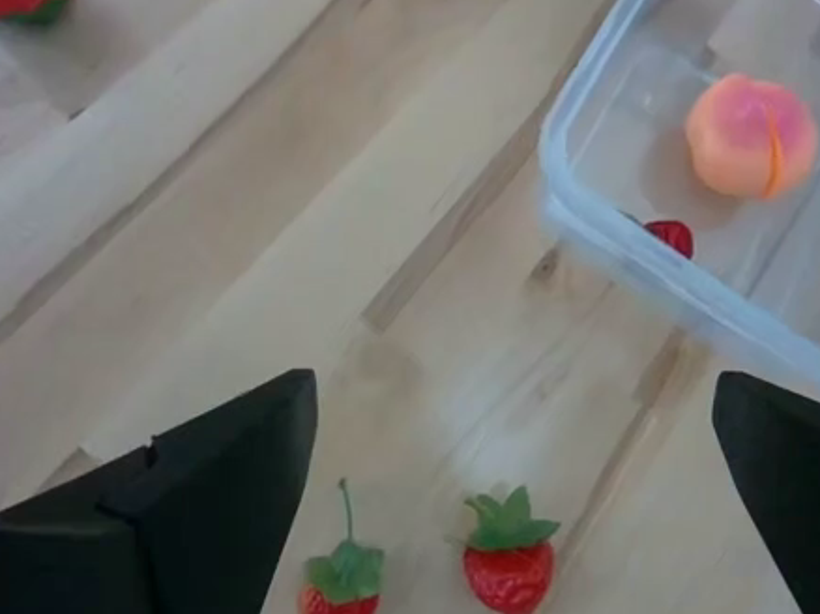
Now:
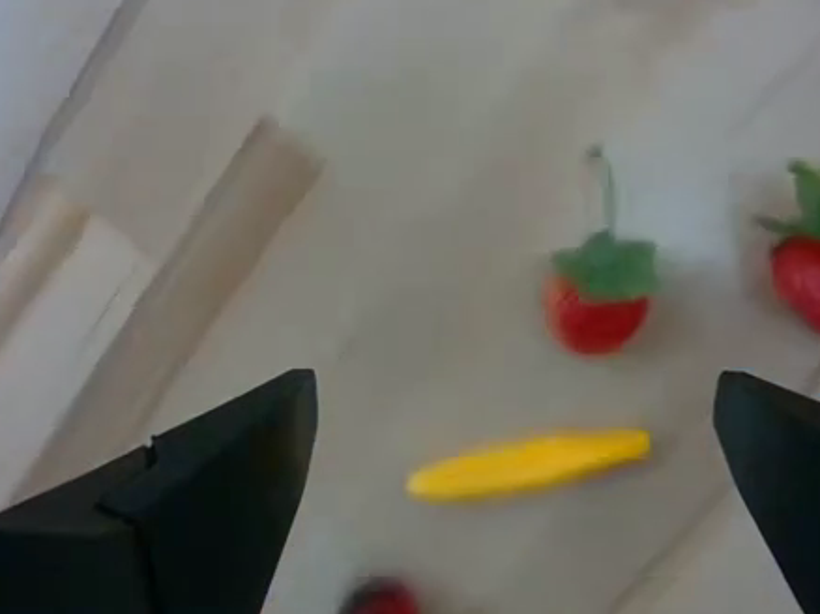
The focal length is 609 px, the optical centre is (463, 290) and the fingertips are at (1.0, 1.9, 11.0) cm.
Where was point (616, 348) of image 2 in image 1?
out of view
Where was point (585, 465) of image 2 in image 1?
out of view
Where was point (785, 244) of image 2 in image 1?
[469, 550]
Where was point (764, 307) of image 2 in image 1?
[463, 594]
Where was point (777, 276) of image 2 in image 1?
[466, 572]
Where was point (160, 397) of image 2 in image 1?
out of view
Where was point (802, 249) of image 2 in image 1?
[478, 555]
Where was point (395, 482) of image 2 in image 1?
out of view
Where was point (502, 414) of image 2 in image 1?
out of view
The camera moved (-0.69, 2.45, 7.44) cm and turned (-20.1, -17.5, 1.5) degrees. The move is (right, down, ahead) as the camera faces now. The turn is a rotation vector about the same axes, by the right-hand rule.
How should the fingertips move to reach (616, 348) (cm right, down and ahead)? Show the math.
Match in image 1: out of view, so can't triangulate
Depth by eye ~ 16.7 cm
Right of the camera = (x - centre x) * depth / focal length = (616 - 463) * 16.7 / 609 = 4.2 cm
Down from the camera = (y - centre y) * depth / focal length = (348 - 290) * 16.7 / 609 = 1.6 cm
From the fingertips = (right, down, depth) - fingertips = (4.2, 1.6, 16.7) - (1.0, 1.9, 11.0) = (3.2, -0.3, 5.7) cm
Is that point where the fingertips would close? no
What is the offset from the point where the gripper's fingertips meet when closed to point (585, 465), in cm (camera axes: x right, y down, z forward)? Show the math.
Match in image 1: out of view, so can't triangulate
Depth by eye ~ 16.5 cm
Right of the camera = (x - centre x) * depth / focal length = (585 - 463) * 16.5 / 609 = 3.3 cm
Down from the camera = (y - centre y) * depth / focal length = (465 - 290) * 16.5 / 609 = 4.7 cm
From the fingertips = (right, down, depth) - fingertips = (3.3, 4.7, 16.5) - (1.0, 1.9, 11.0) = (2.3, 2.8, 5.5) cm
Is that point where the fingertips would close? no
